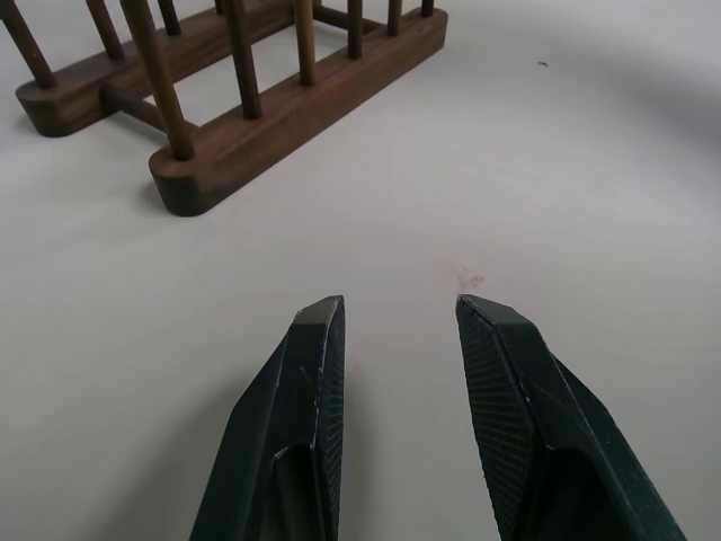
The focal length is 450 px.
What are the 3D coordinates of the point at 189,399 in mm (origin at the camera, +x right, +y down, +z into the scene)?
(-48, 36, 124)

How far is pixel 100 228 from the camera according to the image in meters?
0.169

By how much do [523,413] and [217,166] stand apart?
15.3 centimetres

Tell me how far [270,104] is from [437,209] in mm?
92

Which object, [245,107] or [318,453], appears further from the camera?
[245,107]

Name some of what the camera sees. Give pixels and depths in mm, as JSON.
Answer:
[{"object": "rack", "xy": [225, 124], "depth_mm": 192}]

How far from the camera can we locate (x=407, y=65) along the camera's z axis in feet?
0.840

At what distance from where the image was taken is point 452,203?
0.183m

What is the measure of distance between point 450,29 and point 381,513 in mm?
297

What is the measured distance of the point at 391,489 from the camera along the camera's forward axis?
0.341 ft

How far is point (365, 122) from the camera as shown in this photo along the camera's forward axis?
0.223 meters

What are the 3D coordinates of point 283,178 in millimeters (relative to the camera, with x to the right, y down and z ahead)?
(-34, -41, 193)

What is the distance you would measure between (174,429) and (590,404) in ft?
0.334

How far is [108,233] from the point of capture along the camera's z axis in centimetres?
16.7

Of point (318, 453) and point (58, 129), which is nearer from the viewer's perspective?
point (318, 453)

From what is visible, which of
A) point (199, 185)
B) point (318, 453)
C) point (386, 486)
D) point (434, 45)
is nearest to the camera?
point (318, 453)

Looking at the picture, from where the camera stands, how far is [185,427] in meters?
0.119

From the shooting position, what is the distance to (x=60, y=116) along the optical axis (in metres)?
0.209
